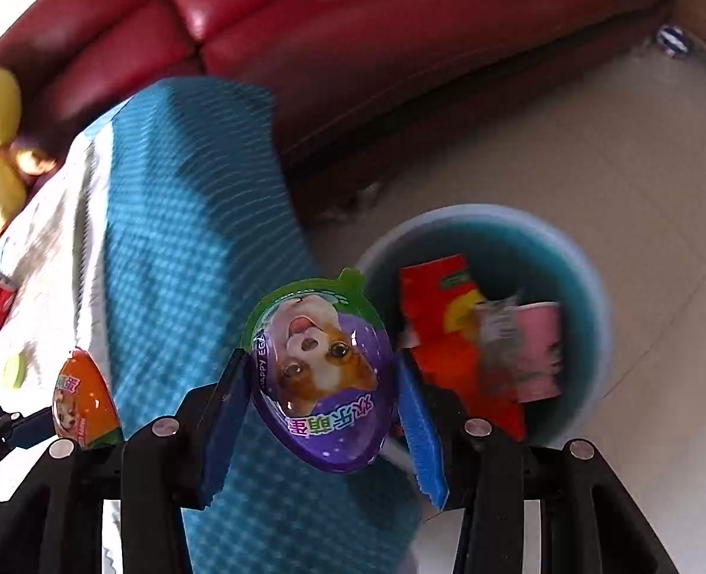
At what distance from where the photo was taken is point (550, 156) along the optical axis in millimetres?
804

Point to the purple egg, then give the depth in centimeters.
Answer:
(323,378), 10.8 centimeters

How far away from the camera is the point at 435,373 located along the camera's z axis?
0.28 m

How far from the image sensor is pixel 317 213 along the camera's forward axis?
77.0 cm

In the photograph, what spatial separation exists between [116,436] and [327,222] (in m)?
0.78

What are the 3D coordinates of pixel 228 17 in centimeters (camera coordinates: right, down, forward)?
(-32.9, -74.3, 76.1)

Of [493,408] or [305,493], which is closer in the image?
[305,493]

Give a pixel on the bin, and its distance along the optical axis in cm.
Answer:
[589, 295], 25.5 cm

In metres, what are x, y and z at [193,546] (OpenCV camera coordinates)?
(-0.101, 0.176, 0.181)

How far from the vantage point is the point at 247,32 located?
2.279ft

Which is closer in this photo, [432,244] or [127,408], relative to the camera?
[127,408]

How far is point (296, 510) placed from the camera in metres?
0.19

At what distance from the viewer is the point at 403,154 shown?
729 mm

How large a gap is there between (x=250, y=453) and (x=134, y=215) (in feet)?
0.89

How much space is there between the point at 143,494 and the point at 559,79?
1.08m

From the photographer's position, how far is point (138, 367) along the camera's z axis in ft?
0.83

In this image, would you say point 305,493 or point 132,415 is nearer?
point 305,493

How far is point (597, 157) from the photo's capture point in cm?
76.6

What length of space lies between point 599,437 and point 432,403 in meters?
0.68
